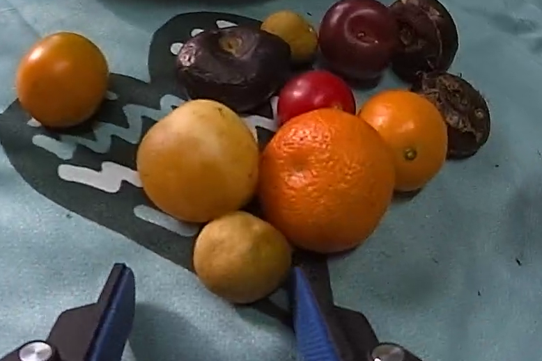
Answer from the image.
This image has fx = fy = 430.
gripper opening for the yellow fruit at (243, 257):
2.8cm
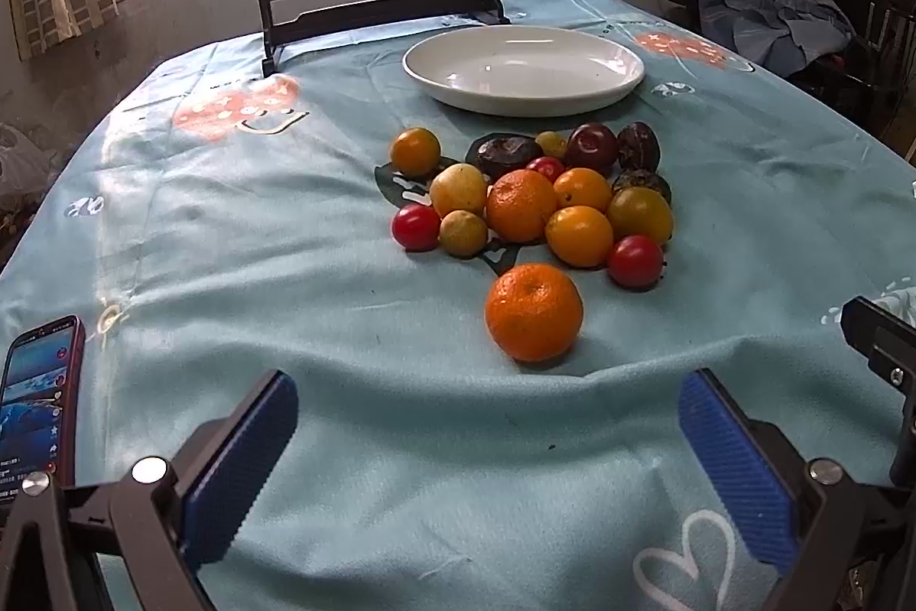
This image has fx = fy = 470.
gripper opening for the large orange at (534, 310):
4.5cm
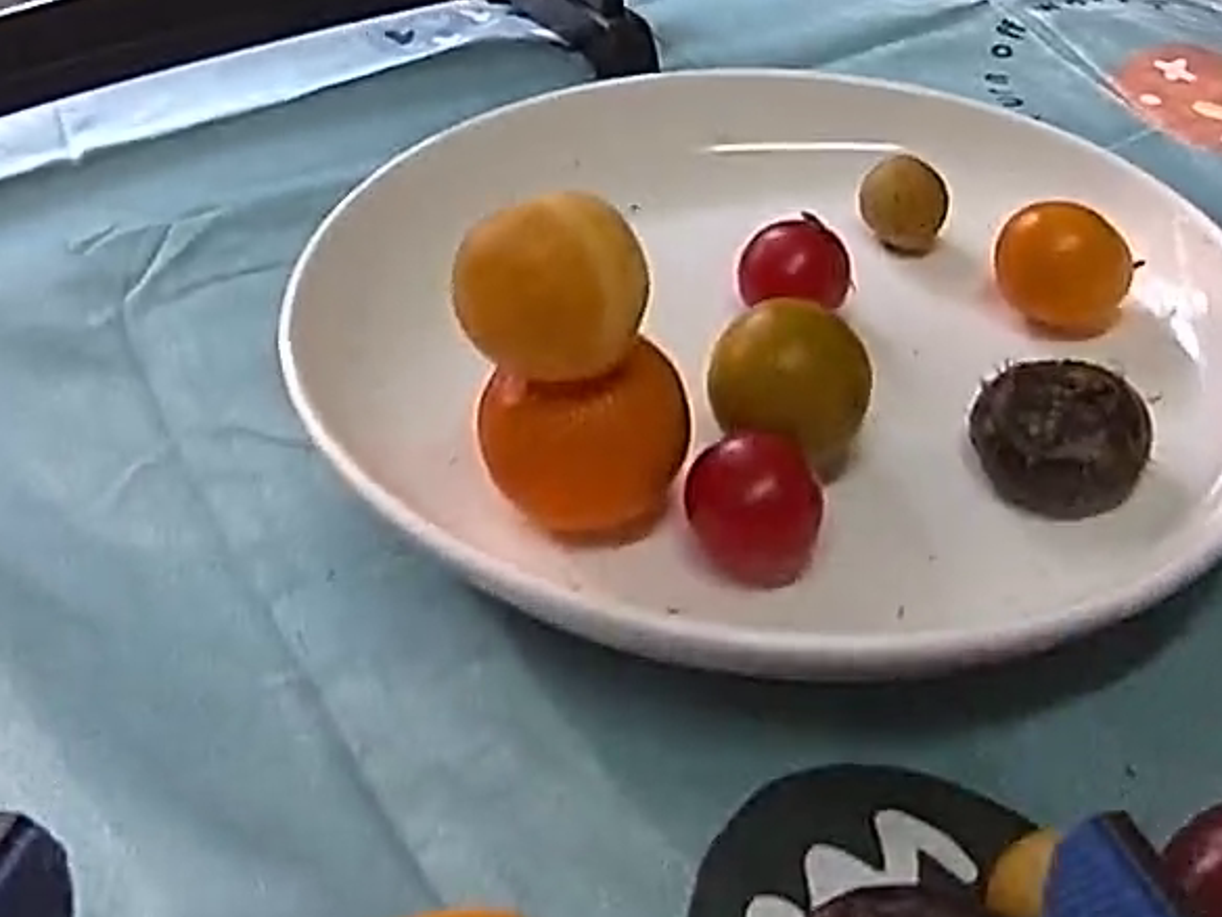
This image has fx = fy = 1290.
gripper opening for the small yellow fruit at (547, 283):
3.9cm
